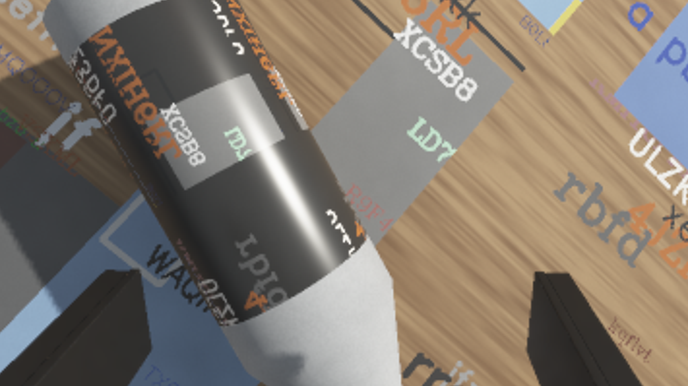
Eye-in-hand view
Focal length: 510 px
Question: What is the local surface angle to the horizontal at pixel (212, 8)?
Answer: ~43 degrees

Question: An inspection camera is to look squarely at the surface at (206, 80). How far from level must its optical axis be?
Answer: ~74 degrees

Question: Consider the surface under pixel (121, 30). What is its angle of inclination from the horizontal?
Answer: ~12 degrees

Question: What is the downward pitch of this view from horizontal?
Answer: ~83 degrees

